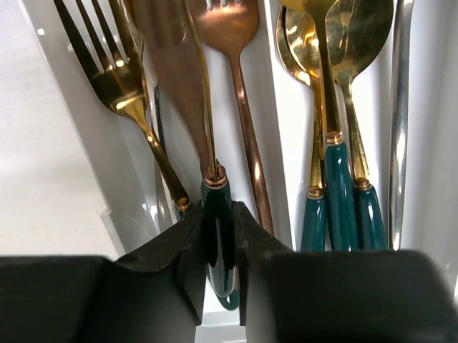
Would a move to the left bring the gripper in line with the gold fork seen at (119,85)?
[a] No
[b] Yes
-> b
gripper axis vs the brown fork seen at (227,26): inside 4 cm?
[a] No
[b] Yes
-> a
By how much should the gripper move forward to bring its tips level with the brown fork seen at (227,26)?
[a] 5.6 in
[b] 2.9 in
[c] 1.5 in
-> c
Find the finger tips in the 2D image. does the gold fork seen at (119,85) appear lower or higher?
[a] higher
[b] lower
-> a
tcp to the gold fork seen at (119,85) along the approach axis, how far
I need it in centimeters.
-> 2.7 cm.
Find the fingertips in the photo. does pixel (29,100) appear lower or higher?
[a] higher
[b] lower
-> a
